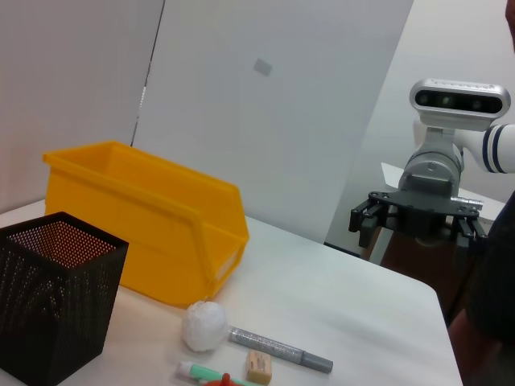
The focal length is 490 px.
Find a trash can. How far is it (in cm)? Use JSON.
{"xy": [146, 217], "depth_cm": 51.0}
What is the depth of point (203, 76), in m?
0.890
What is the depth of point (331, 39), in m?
0.831
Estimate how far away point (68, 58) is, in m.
0.670
